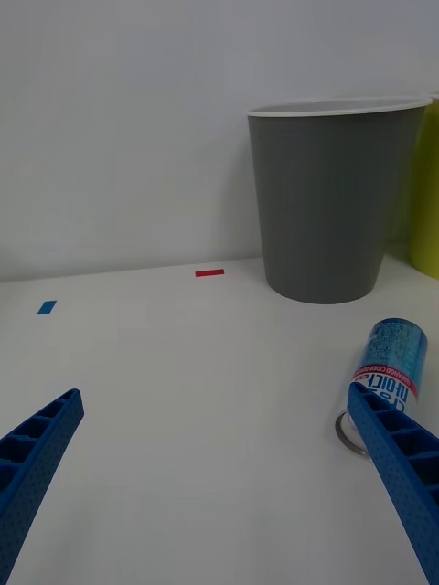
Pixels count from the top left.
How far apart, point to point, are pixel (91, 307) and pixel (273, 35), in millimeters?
about 444 mm
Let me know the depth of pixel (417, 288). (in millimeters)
about 490 mm
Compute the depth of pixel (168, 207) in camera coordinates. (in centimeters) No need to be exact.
about 57 cm
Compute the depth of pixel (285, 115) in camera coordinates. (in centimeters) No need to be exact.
about 36 cm
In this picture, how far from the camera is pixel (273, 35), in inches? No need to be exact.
about 18 in
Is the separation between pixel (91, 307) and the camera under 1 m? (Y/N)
Y
